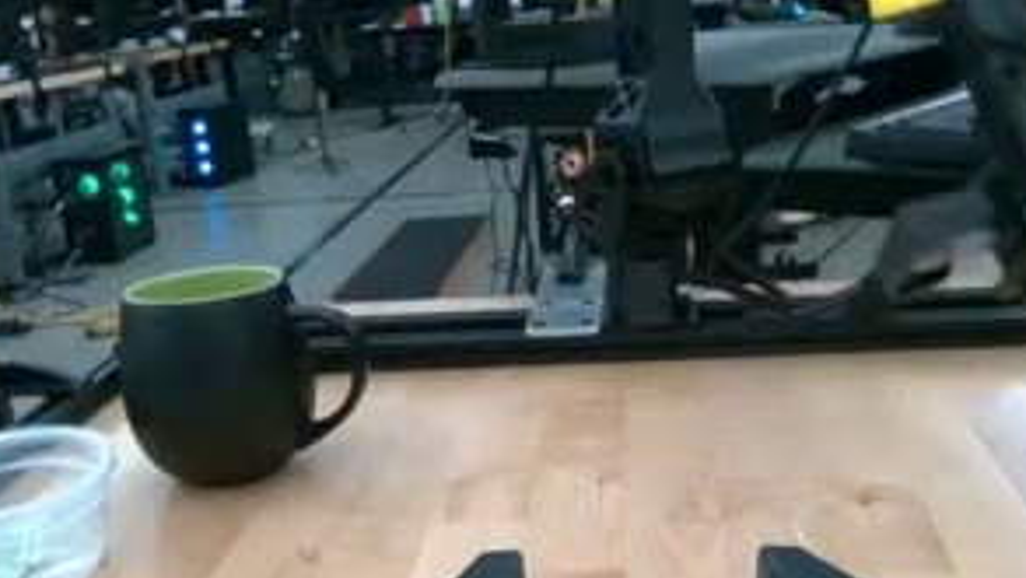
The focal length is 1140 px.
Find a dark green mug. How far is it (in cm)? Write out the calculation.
Pixel: (218, 373)
Edge pixels: (229, 269), (258, 477)
Apparent span = √((258 − 229)² + (477 − 269)²) = 210 px
Real span ≈ 11.3 cm
Distance from the camera = focal length × real span ÷ apparent span = 1140 × 11.3 ÷ 210 = 61.3 cm
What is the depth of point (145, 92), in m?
4.538
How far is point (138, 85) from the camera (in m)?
4.464
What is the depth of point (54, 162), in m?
4.150
